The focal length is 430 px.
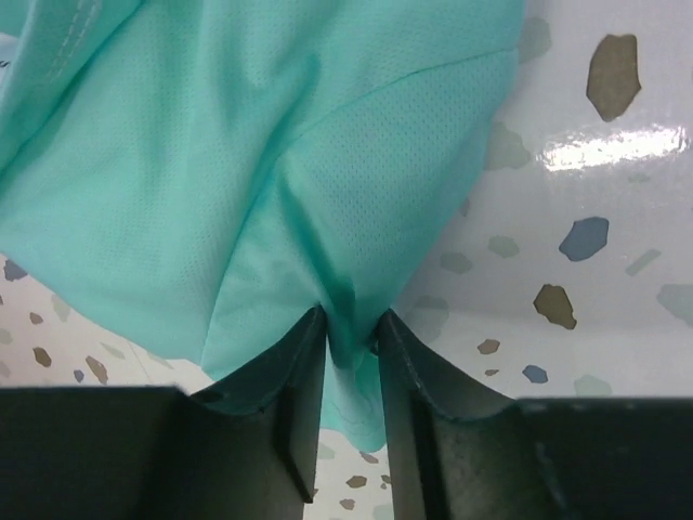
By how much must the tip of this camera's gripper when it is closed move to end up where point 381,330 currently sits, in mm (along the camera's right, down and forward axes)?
(10, 2, -17)

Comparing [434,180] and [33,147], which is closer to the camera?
[434,180]

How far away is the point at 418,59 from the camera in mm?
107

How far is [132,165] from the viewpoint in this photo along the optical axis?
0.138m

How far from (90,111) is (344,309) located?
0.104 metres

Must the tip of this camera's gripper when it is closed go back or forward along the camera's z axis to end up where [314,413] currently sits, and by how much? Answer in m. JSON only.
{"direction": "back", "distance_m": 0.038}

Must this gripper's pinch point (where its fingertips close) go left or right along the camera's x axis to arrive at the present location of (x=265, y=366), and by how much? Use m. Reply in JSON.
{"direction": "left", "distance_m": 0.018}

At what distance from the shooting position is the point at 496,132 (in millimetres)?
121

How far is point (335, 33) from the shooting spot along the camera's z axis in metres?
0.112

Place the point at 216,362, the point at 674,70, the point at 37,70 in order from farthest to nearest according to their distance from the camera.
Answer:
the point at 216,362 > the point at 37,70 > the point at 674,70

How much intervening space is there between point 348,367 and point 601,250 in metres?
0.089

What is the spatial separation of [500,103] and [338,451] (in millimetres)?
175

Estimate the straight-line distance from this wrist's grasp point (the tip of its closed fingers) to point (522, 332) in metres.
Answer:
0.061

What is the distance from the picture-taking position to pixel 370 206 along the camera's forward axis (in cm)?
12.2

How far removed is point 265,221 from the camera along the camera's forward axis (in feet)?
0.440

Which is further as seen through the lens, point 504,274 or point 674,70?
point 504,274

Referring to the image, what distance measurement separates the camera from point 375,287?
0.444 feet

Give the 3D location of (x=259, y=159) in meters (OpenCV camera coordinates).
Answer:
(-0.029, -0.032, 0.127)

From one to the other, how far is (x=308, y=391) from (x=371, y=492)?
0.507ft

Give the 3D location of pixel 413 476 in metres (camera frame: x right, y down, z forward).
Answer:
(0.009, 0.033, 0.067)

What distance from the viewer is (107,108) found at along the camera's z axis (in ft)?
0.438

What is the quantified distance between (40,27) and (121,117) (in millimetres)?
31

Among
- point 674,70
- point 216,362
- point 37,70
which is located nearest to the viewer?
point 674,70

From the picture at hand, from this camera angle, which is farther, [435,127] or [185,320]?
[185,320]

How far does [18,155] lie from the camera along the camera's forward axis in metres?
0.150

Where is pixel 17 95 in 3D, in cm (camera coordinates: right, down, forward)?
(-10.7, -5.4, 13.4)

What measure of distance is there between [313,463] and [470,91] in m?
0.107
